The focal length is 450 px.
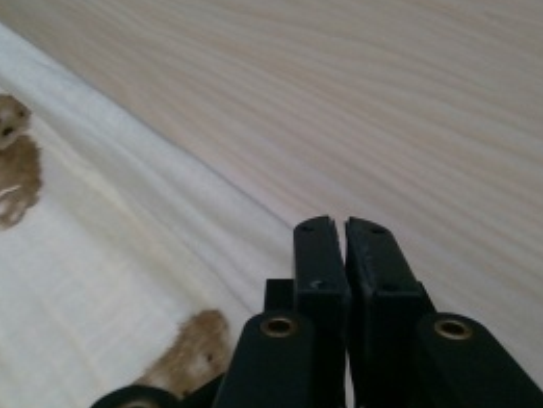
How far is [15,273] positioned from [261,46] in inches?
6.17

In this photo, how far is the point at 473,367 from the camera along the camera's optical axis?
5.8 centimetres

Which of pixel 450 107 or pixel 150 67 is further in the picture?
pixel 150 67

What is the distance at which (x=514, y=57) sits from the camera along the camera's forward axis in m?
0.22

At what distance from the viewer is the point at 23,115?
223mm

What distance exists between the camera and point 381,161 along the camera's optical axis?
0.617 feet

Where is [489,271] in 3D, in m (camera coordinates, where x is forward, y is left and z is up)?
(0.154, -0.077, -0.024)

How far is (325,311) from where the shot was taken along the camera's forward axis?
74 millimetres

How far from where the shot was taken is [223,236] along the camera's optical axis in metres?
0.17

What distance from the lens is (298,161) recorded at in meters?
0.19

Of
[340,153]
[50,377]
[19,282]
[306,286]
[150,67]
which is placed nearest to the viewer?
[306,286]

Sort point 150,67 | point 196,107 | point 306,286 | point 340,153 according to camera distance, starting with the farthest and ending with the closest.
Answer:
point 150,67
point 196,107
point 340,153
point 306,286

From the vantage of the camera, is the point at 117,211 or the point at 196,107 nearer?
the point at 117,211

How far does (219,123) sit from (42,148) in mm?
80

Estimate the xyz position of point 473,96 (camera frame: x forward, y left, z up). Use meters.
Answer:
(0.206, -0.093, 0.049)

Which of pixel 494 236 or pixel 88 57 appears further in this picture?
pixel 88 57

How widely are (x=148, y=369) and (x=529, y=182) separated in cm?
15.8

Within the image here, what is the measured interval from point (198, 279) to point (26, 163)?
10.3 cm

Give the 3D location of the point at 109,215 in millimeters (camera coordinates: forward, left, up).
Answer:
(184, 65, -5)

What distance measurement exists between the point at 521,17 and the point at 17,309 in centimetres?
27.1

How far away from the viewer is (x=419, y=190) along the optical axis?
17.7 centimetres

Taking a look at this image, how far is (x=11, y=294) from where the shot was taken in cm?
16.7

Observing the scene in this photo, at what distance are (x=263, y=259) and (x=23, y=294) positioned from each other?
0.09 m
